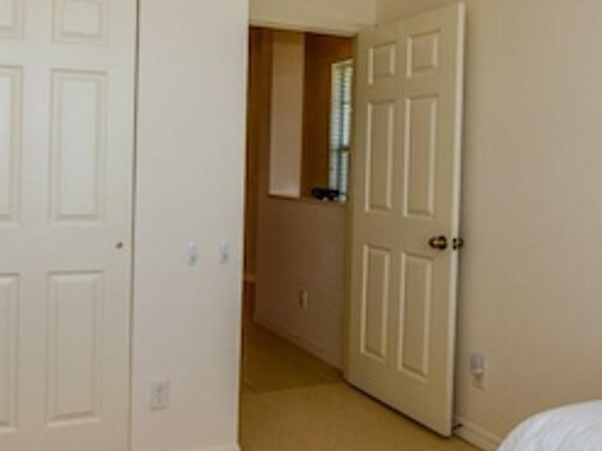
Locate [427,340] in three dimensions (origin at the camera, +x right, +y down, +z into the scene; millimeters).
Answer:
(591, 538, 3451)

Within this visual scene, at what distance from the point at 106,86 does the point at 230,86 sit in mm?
508

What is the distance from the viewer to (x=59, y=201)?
2623mm

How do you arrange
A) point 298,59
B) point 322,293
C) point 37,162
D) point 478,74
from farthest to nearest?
point 298,59 > point 322,293 > point 478,74 > point 37,162

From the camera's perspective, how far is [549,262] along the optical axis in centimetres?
295

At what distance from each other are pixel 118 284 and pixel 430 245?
1494mm

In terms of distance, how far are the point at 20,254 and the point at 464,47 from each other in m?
2.17

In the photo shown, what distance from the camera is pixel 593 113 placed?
2.74 metres

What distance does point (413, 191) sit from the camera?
352 cm

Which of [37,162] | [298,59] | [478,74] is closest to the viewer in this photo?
[37,162]

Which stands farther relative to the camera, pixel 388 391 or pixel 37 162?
pixel 388 391

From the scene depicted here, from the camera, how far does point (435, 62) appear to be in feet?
10.9

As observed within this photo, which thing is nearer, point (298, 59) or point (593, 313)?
point (593, 313)

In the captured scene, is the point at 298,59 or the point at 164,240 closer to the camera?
the point at 164,240

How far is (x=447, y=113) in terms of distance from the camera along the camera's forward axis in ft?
10.8

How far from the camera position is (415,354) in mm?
3548

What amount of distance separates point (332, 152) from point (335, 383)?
199 cm

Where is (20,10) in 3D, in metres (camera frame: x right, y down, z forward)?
(-1.06, -0.81, 2.48)

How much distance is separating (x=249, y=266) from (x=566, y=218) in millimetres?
4198

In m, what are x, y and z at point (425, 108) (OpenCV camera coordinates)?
(0.59, -0.58, 3.42)

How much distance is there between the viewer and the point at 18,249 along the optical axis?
2571mm

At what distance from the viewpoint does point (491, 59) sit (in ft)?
10.5

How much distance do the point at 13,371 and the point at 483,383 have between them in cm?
204
